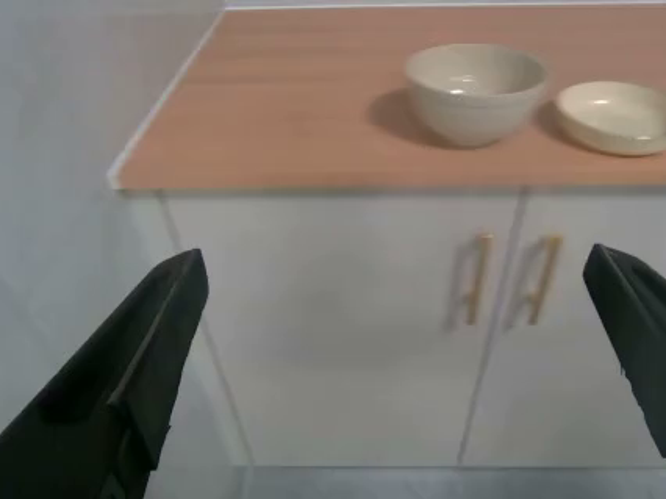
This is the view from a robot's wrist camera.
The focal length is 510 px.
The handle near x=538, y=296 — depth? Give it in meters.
0.641 meters, roughly.

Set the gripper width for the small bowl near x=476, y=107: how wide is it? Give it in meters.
Around 0.123 meters, I'd say.

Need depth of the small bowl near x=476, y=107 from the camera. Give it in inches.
Looks like 18.4 inches.

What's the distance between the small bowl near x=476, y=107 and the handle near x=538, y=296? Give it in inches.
Just about 10.8 inches.

